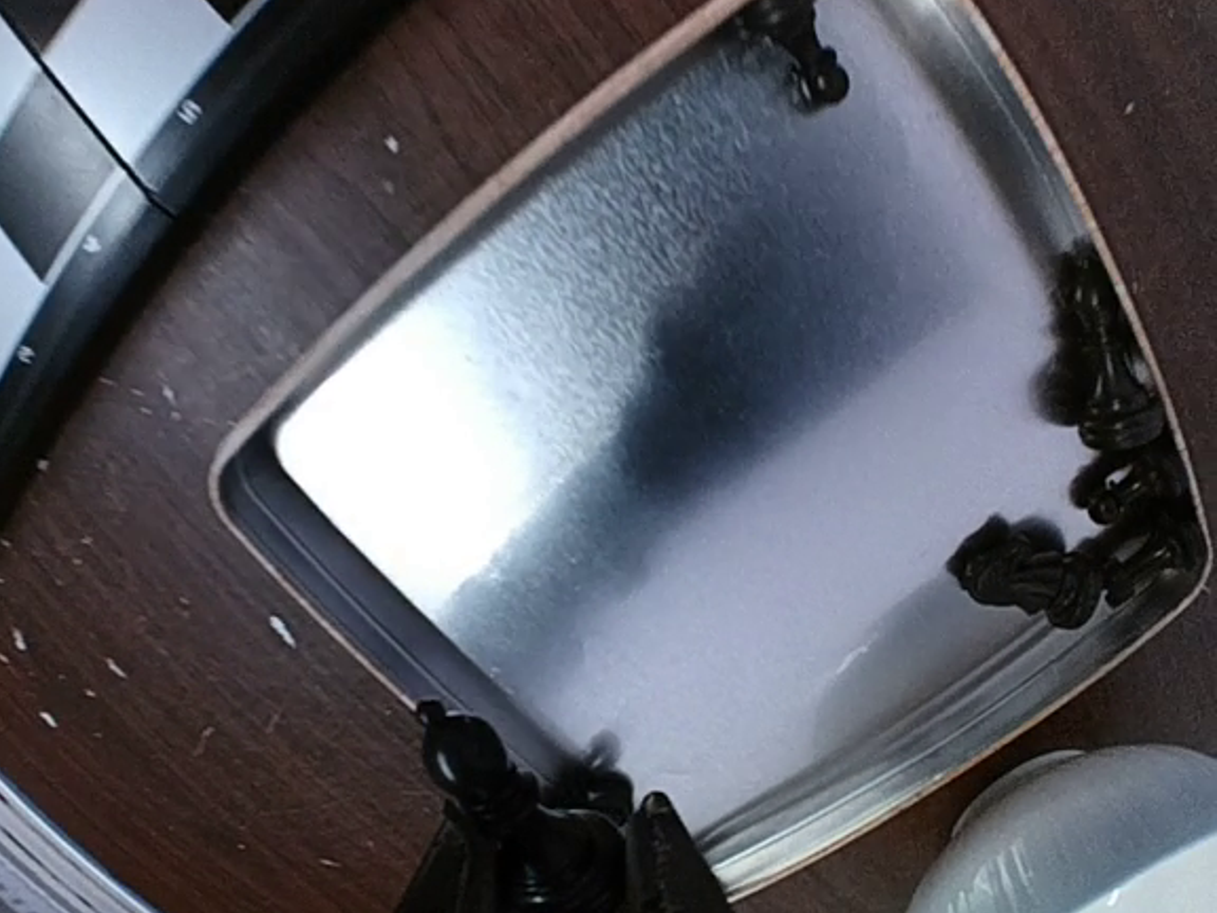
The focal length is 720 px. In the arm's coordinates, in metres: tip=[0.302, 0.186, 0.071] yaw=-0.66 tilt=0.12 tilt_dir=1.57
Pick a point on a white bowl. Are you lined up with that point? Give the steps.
White bowl: pixel (1087, 848)
Spot straight below the gripper: (563, 824)
Error right in the picture ≈ 0.111 m
Error up in the picture ≈ -0.037 m
Picture right, in the arm's axes = (cos(yaw), sin(yaw)) = (cos(-0.66), sin(-0.66)) = (0.790, -0.613)
Picture up, in the arm's axes = (-sin(yaw), cos(yaw)) = (0.613, 0.790)
Move = error right × picture right + error up × picture up = 0.111 × (0.790, -0.613) + (-0.037) × (0.613, 0.790) = (0.065, -0.097) m
Goal = tip + move = (0.302, 0.186) + (0.065, -0.097) = (0.367, 0.089) m
Distance to move = √(0.065² + (-0.097)²) = 0.117 m
Lined up (within 0.02 m)? 0.117 ≥ 0.02, so no
